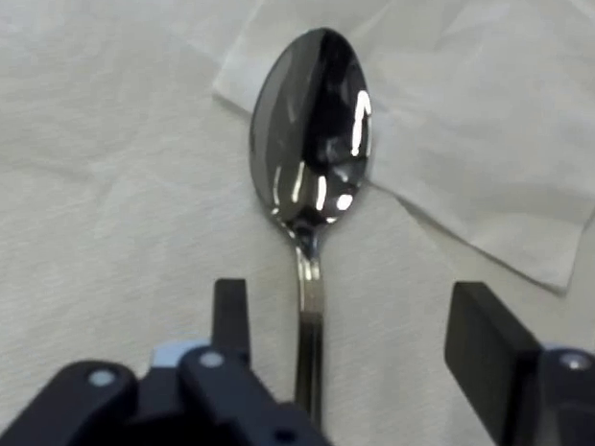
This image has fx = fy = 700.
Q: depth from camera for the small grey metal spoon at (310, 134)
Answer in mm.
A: around 197 millimeters
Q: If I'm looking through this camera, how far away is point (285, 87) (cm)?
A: around 19.9 centimeters
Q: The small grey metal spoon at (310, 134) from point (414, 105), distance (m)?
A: around 0.042 meters
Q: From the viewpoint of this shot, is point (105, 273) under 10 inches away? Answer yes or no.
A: yes
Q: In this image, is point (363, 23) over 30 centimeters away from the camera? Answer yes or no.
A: no
